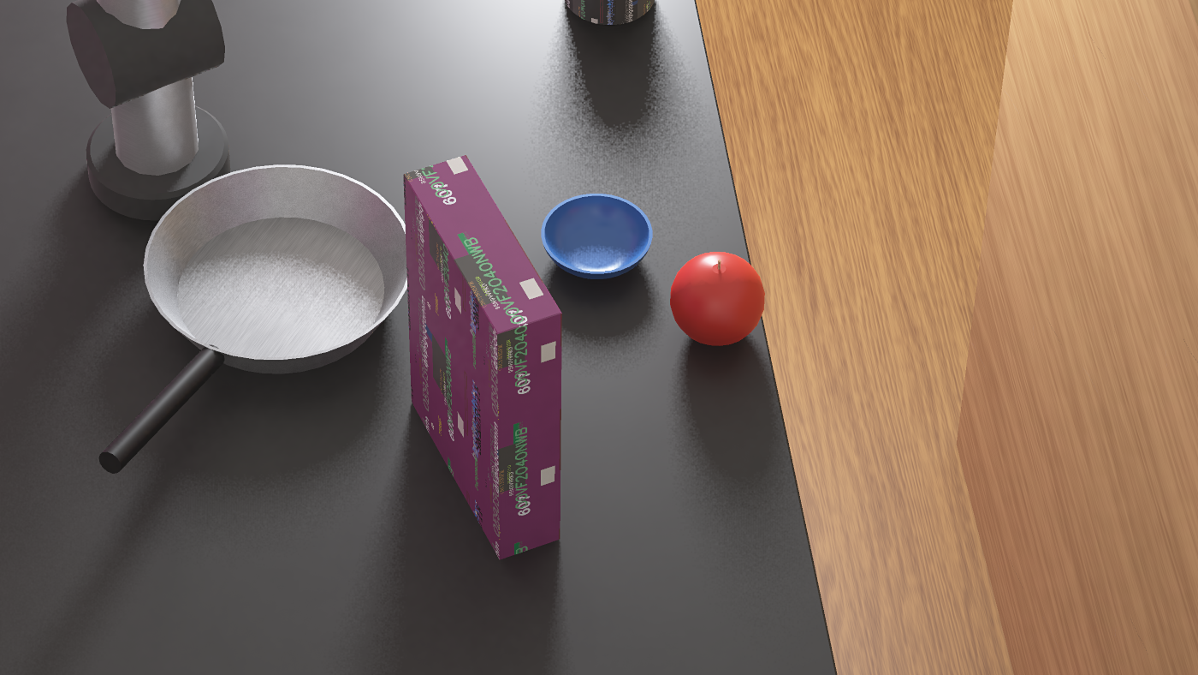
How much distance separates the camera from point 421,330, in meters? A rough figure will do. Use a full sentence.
From where the picture was taken, point 421,330 is about 3.2 meters away.
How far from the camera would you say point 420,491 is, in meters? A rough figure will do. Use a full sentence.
In camera coordinates, point 420,491 has a depth of 3.2 meters.
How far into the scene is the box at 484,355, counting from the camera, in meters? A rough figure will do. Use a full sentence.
The z-distance from the camera to the box at 484,355 is 3.0 meters.
